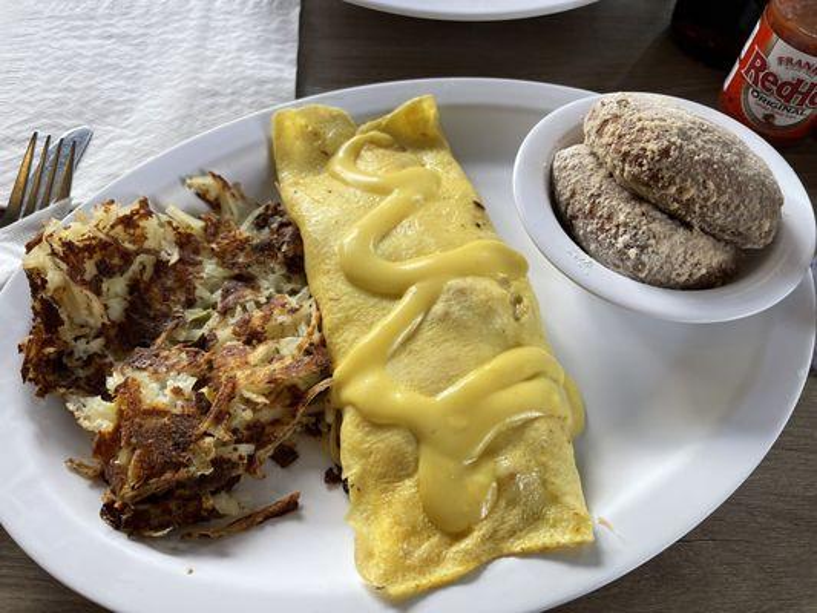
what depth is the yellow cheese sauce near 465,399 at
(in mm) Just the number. 404
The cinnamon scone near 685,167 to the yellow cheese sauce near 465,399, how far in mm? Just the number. 120
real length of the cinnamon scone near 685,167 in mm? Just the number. 83
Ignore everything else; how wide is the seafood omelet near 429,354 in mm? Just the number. 81
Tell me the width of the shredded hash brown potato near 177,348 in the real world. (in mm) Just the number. 114
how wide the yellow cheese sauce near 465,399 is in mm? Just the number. 78
